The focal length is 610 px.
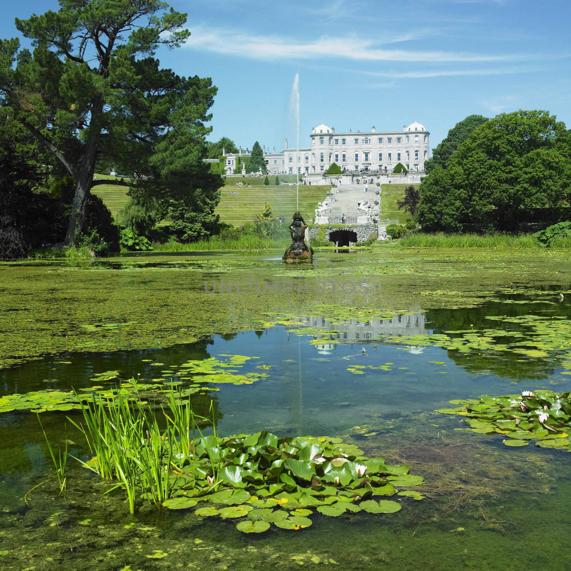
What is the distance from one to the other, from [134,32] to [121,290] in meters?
17.2

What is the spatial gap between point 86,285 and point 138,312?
467cm

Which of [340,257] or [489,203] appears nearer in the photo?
[340,257]

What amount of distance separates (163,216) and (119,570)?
39.4m

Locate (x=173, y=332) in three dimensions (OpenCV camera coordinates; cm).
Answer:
(-133, 56, 729)

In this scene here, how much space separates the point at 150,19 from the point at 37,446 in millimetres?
26159

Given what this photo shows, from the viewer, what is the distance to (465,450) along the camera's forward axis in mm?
3406

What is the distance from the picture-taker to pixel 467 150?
42469mm

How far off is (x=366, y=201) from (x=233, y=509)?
163 feet

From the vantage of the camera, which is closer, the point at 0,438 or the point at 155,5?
the point at 0,438

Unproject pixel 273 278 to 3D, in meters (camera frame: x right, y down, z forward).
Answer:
(-0.28, -0.18, 15.04)

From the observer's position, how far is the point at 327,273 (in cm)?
1628

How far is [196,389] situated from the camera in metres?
4.69

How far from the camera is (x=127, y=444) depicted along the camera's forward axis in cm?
299

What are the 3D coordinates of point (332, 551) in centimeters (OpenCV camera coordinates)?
(18, 104, 240)

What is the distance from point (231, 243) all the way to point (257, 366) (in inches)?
1264

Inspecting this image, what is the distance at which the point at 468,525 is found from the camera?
259cm

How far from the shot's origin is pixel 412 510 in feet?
8.95

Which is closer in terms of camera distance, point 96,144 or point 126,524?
point 126,524

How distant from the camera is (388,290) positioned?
11516 mm

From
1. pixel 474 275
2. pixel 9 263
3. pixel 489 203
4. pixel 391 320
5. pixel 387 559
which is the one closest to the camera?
pixel 387 559

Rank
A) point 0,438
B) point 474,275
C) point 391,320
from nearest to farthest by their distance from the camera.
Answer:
1. point 0,438
2. point 391,320
3. point 474,275

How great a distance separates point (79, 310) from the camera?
9.21 m
